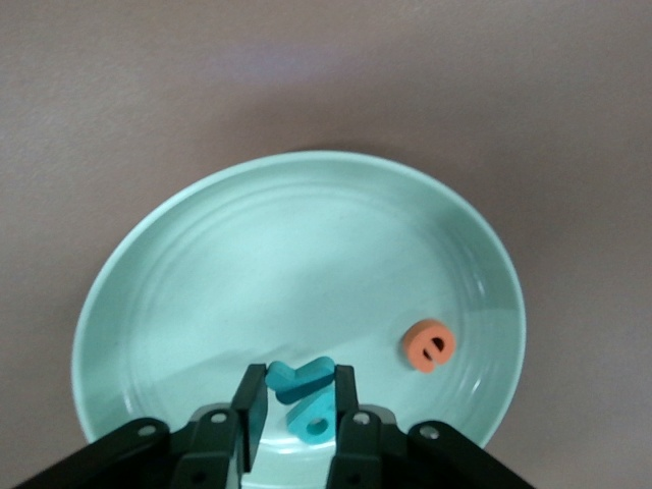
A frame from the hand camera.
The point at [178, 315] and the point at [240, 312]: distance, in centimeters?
The Euclidean distance from the point at [178, 315] to the point at [240, 312] measures 2.7 cm.
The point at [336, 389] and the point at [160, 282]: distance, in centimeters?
The Euclidean distance from the point at [336, 389] to the point at [160, 282] measures 8.8 cm.
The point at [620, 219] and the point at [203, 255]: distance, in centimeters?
The Euclidean distance from the point at [620, 219] to the point at [203, 255] measures 21.3 cm.
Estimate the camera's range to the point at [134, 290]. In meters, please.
The point at [134, 290] appears at a camera distance of 0.164 m.
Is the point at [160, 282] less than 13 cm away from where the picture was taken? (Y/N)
N
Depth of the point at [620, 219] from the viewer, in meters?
Looking through the camera, the point at [620, 219] is about 0.207 m away.
